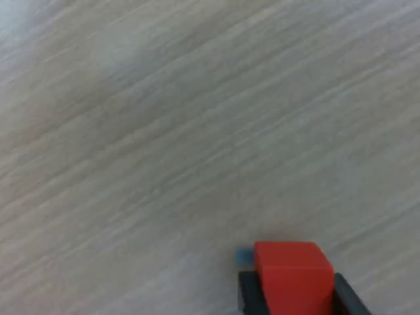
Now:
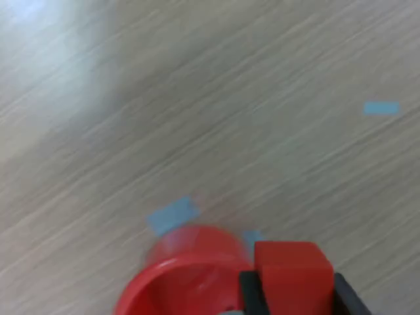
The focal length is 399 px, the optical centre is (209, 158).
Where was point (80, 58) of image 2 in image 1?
out of view
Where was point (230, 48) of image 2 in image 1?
[24, 165]
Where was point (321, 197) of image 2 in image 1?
out of view
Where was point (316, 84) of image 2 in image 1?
[163, 222]
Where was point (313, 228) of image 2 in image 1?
out of view
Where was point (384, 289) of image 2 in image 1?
out of view
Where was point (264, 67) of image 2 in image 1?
[79, 195]
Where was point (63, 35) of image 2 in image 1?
out of view
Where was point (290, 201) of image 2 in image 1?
out of view
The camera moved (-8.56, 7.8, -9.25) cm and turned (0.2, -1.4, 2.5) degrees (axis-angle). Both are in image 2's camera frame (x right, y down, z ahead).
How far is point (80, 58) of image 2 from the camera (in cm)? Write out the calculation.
Same point in image 1: out of view, so can't triangulate
Depth ~ 25.8 cm
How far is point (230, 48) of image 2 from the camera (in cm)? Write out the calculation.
Same point in image 1: (24, 165)
Lens distortion: small
Corrected for the turn = (24, 165) rotated by (-0.2, 1.4, -2.5) degrees = (36, 174)
Disparity in x = 36 - 230 = -194 px
Pixels from centre = 36 - 209 = -173 px
Depth = (focal length * move right - pixels from centre * move ahead) / disparity = (399 * (-8.56) - (-173) * (-9.25)) / (-194) = (-3415.44 - 1600.25) / (-194) = -5015.69 / (-194) = 25.9 cm
